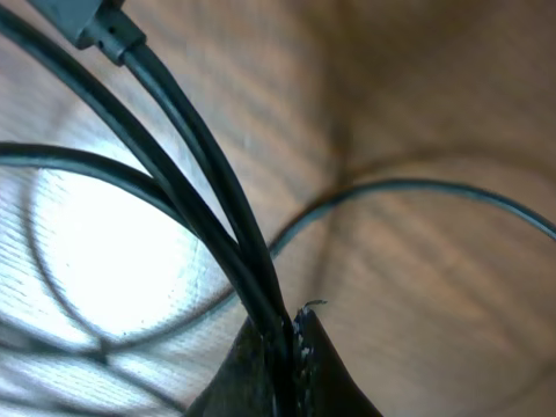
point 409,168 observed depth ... 16.0 centimeters.
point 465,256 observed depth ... 17.7 centimeters.
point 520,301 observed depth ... 18.8 centimeters.
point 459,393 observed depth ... 20.7 centimeters.
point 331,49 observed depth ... 14.1 centimeters.
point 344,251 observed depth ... 17.2 centimeters.
